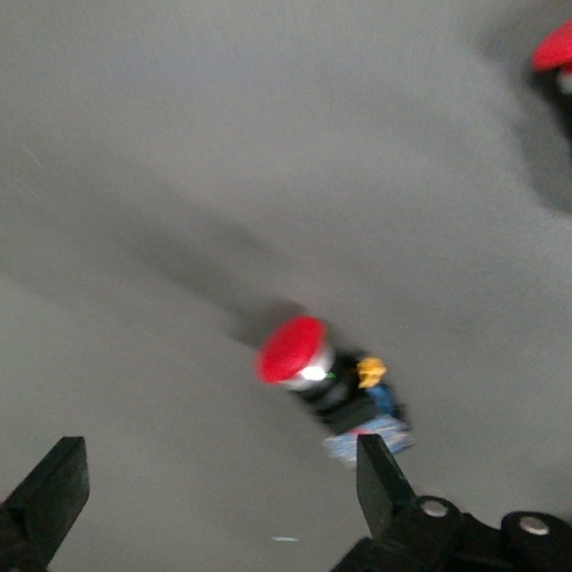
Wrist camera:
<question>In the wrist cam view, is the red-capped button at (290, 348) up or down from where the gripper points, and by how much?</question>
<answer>Up by 3.2 centimetres.</answer>
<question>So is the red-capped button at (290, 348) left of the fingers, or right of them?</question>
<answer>Right.</answer>
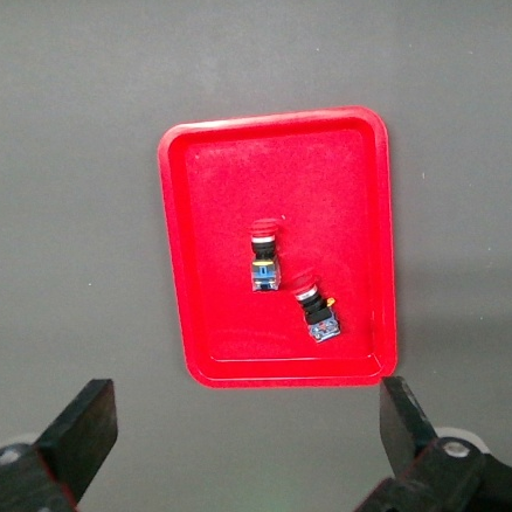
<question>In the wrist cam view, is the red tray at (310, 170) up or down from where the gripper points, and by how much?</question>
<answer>Up by 10.8 centimetres.</answer>
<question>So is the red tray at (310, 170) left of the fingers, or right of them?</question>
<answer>Right.</answer>
